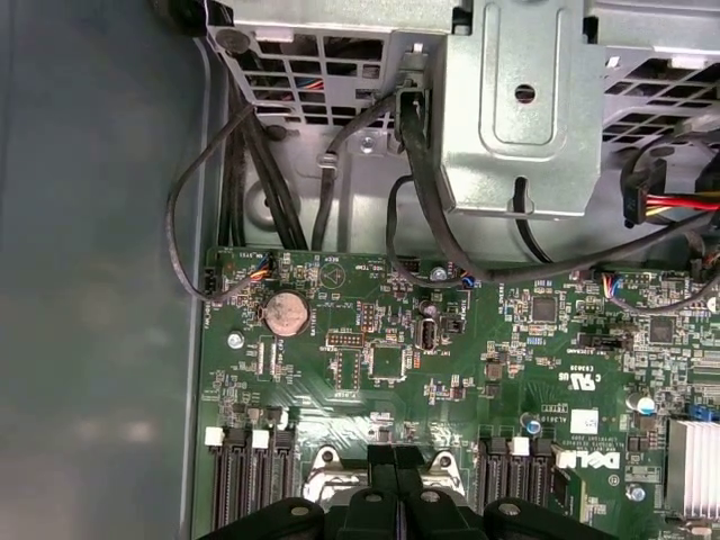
[request] Length of the straight line joining the point at column 221, row 357 and the point at column 405, row 230? Use inches. Tell me briefly.
[reply] Looks like 4.3 inches.
[request] Length of the straight line joining the point at column 44, row 161 and the point at column 561, row 358? Use inches. Tell me briefly.
[reply] Looks like 8.4 inches.
[request] Length of the straight line joining the point at column 512, row 173 and the point at column 381, row 395? Use inches. Tell me briefly.
[reply] Looks like 4.8 inches.
[request] I'm trying to figure out how much farther back the point at column 561, row 358 is than the point at column 512, row 173. Any idea? Use inches. Tell me briefly.
[reply] By about 3.2 inches.
[request] What distance is the point at column 405, row 230 from the camera at? Use inches. Tell me briefly.
[reply] It's roughly 8.9 inches from the lens.
[request] What is the distance between the camera and the point at column 44, row 161? Use inches. Tell me briefly.
[reply] Depth: 4.1 inches.
[request] Give the depth of the point at column 367, row 367 relative to the camera. Use inches. Tell me briefly.
[reply] About 8.3 inches.
